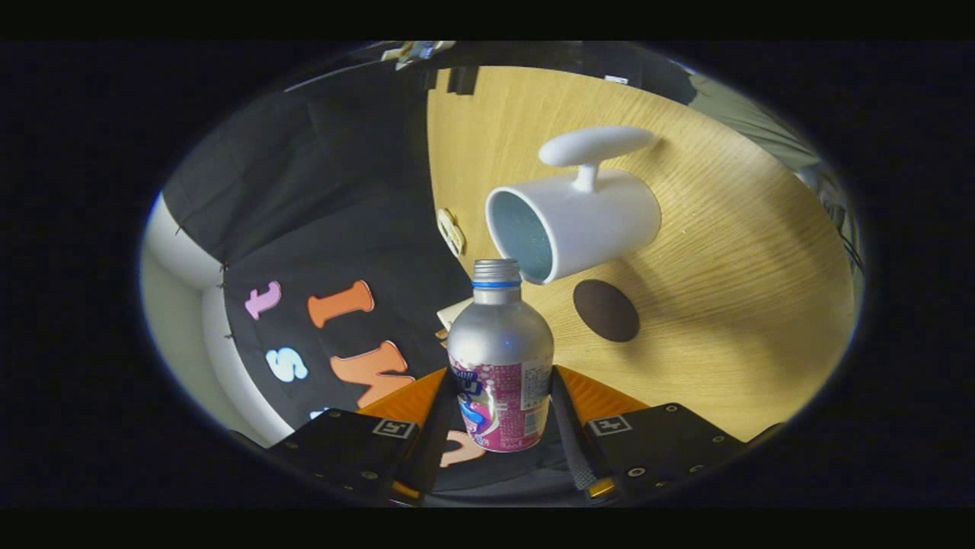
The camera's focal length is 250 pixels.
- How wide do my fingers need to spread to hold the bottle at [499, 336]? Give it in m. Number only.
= 0.054
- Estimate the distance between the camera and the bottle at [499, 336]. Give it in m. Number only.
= 0.115
